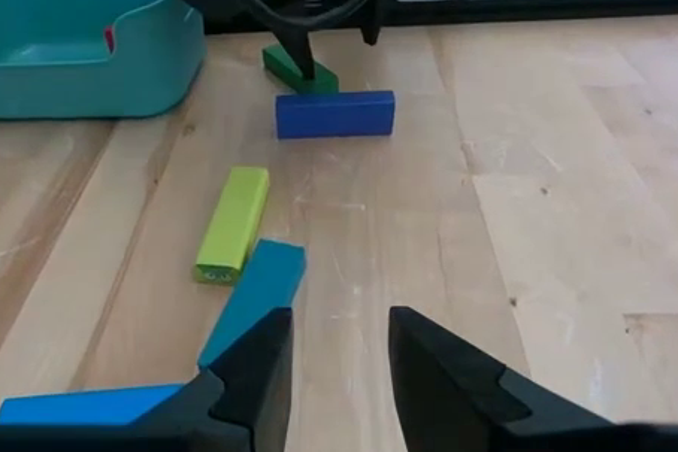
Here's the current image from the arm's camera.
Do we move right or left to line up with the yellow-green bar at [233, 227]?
Left.
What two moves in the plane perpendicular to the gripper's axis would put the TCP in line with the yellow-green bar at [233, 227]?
Left: 4.1 cm and down: 2.4 cm.
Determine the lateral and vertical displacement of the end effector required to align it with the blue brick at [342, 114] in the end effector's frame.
Right: 2.0 cm and up: 2.4 cm.
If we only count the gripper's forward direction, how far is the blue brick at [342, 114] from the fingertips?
Roughly 22.3 cm.
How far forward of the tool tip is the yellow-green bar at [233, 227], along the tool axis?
Roughly 14.1 cm.
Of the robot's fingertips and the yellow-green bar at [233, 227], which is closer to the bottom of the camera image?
The robot's fingertips.
